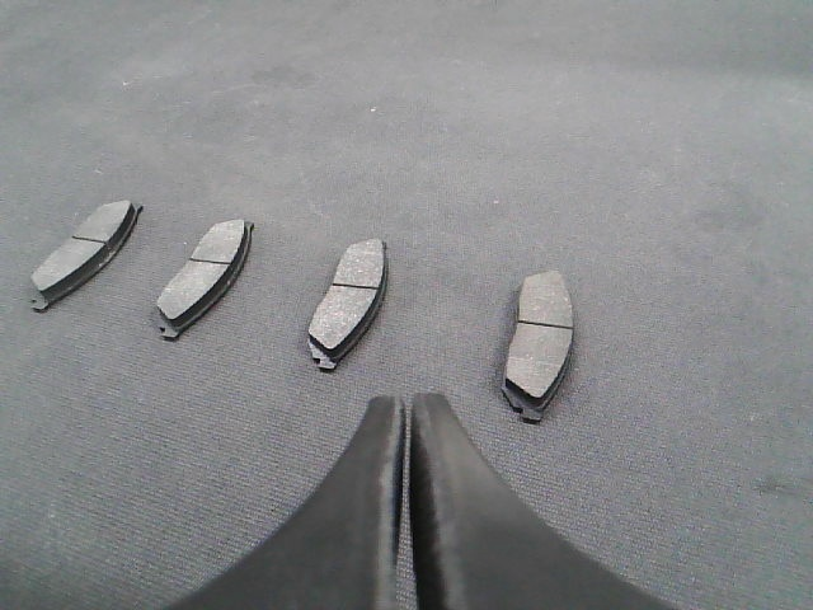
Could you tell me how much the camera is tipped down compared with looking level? Around 47 deg
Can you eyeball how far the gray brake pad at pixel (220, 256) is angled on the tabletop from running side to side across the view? Around 73 deg
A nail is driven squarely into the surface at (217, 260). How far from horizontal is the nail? Around 90 deg
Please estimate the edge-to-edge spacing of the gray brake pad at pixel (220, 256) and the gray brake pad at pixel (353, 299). Around 72 mm
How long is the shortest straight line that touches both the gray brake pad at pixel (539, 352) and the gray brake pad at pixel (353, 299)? Around 87 mm
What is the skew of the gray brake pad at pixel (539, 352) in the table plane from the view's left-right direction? Around 75 deg
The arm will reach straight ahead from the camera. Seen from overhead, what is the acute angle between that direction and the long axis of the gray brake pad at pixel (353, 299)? Around 21 deg
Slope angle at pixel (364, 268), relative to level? Around 1 deg
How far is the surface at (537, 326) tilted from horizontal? Around 3 deg
